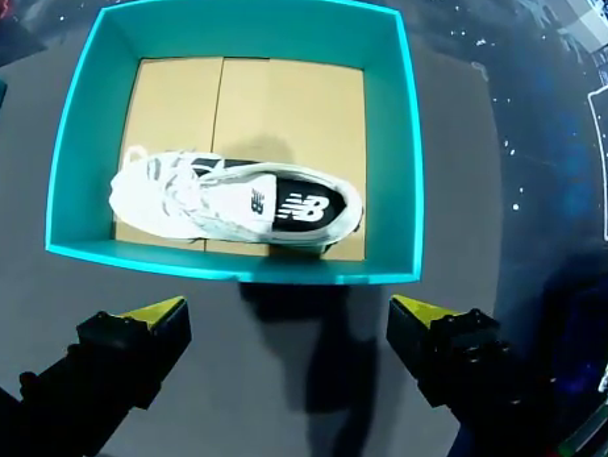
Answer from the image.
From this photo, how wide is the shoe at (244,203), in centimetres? Roughly 7.8 cm.
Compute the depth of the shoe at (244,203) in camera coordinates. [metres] About 0.262 m from the camera.
